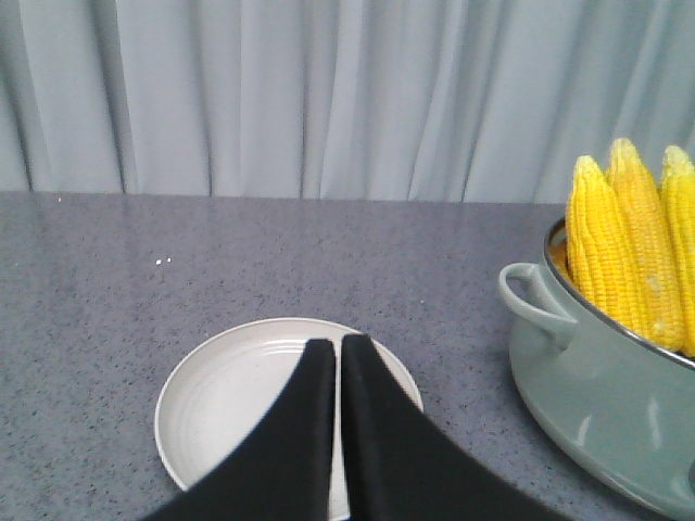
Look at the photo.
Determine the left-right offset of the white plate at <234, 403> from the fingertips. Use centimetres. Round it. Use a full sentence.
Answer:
For the fingers to line up with the white plate at <234, 403>, the hand should shift 8 centimetres left.
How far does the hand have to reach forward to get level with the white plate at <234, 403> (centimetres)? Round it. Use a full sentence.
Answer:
The remaining forward travel before the fingers are even with the white plate at <234, 403> is 25 centimetres.
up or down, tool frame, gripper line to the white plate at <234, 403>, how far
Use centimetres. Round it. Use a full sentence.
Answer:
In end-effector coordinates, the vertical delta from the gripper's pointing axis to the white plate at <234, 403> is 21 centimetres down.
